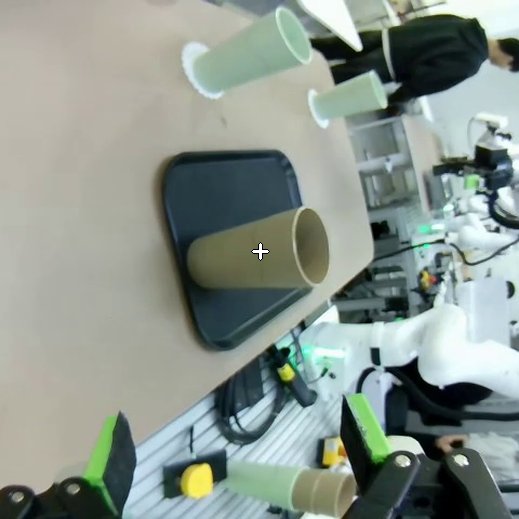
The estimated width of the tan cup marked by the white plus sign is 74 millimetres.
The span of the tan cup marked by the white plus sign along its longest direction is 168 millimetres.
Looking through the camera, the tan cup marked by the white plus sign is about 403 millimetres away.
